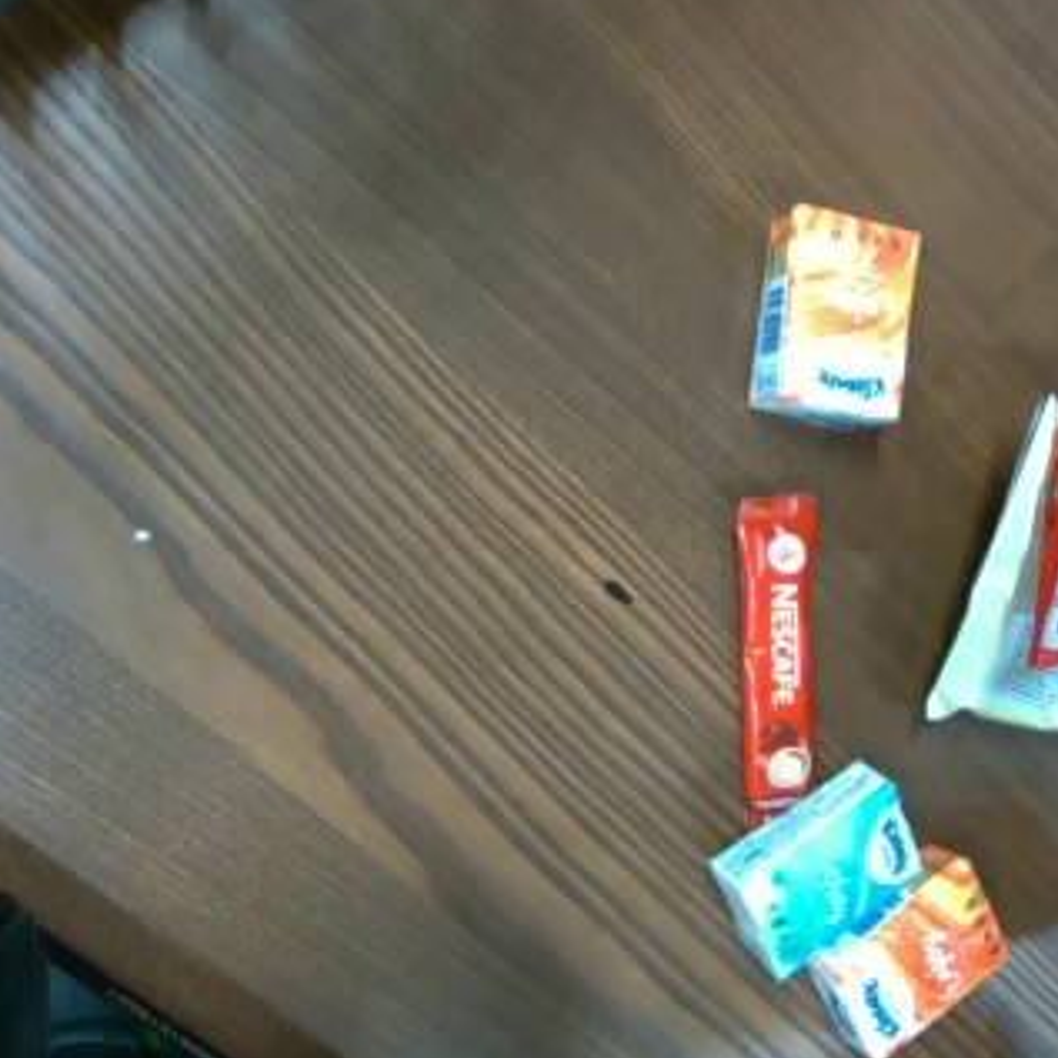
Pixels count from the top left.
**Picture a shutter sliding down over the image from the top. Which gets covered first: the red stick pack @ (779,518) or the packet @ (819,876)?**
the red stick pack

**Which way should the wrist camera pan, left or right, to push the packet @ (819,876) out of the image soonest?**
left

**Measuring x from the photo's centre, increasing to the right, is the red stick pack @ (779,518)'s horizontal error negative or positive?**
positive

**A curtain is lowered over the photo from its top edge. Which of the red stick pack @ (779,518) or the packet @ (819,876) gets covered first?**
the red stick pack

